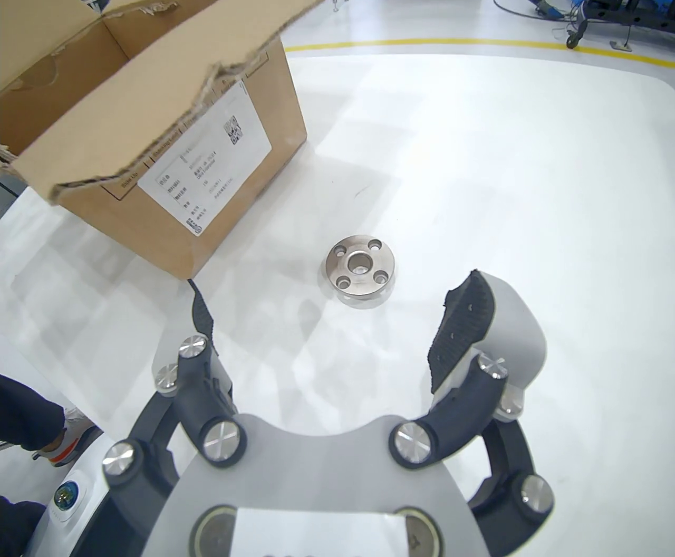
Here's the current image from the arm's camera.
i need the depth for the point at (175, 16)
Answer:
The point at (175, 16) sits about 250 mm away.
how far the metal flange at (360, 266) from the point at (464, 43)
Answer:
About 2229 mm.
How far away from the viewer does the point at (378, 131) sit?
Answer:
The point at (378, 131) sits about 308 mm away.
